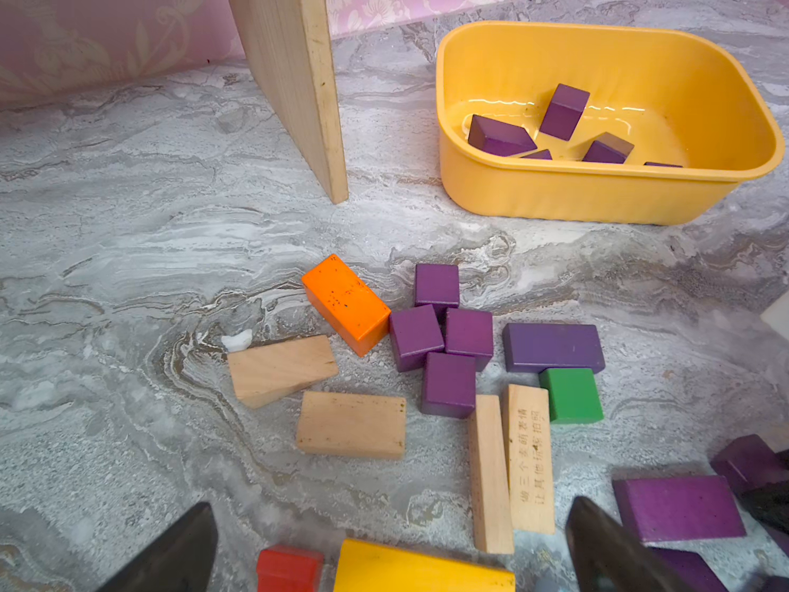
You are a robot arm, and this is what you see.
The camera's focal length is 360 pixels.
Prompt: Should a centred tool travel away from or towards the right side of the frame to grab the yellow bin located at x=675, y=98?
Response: Towards

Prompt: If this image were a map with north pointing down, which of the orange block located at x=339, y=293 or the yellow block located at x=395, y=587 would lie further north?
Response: The yellow block

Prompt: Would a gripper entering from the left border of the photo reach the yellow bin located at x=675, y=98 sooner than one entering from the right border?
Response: No

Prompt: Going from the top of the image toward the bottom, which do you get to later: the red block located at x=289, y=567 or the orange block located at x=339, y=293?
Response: The red block

